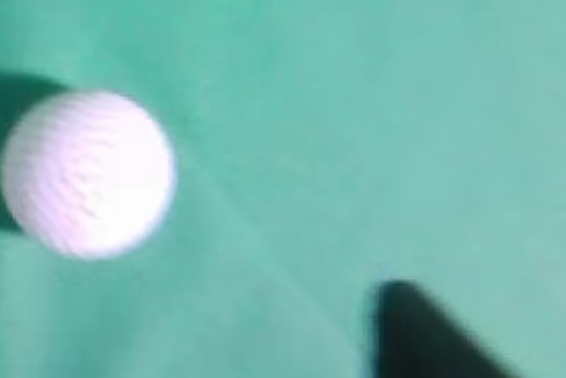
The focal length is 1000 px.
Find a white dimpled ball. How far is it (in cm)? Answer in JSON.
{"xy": [85, 159], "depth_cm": 21.1}
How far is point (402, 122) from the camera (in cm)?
25.3
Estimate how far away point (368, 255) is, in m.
0.252
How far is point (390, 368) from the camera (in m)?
0.100
